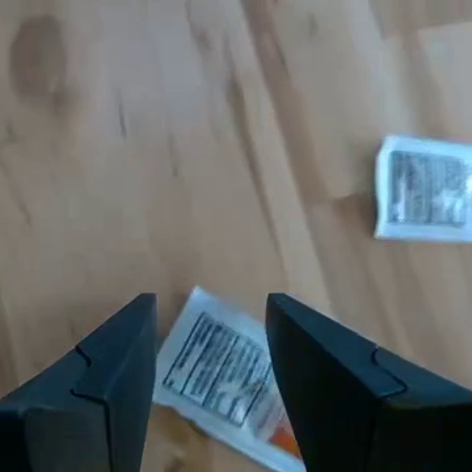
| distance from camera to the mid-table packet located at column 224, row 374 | 12.2 centimetres. |
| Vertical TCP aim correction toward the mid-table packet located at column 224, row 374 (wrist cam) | Down. |
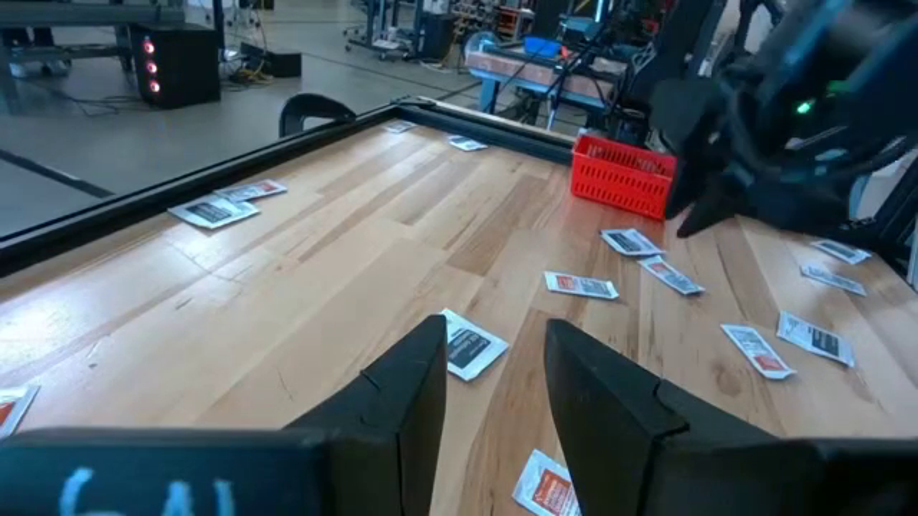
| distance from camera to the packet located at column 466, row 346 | 32.5 centimetres. |
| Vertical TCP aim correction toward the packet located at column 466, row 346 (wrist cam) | Down. |
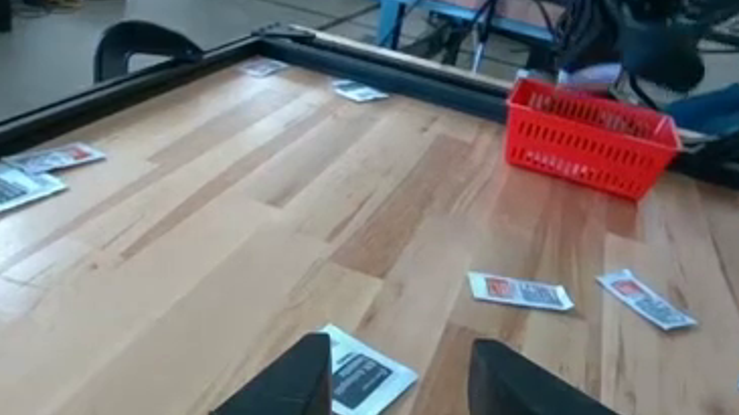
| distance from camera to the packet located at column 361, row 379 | 32.4 centimetres. |
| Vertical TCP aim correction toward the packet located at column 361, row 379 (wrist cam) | Down. |
